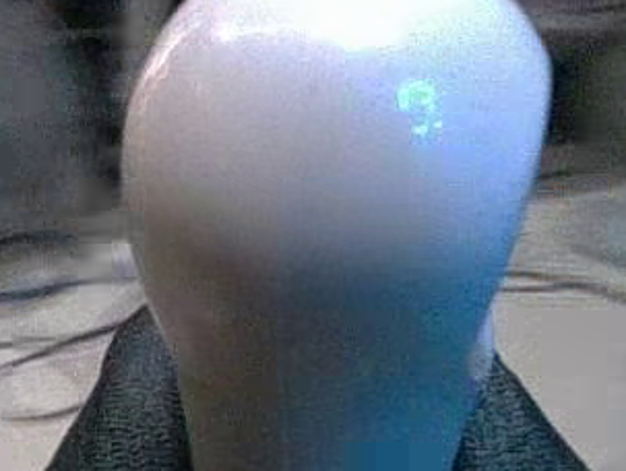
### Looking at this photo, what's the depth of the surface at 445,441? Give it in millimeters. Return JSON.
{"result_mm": 58}

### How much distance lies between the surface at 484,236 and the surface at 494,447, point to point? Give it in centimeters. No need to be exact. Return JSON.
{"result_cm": 2}

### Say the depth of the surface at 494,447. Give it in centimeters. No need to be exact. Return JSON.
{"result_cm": 7}

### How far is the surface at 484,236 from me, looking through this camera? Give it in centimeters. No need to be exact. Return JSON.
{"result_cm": 6}

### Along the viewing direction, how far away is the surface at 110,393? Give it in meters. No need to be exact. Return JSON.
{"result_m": 0.07}

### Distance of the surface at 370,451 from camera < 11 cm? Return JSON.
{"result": true}

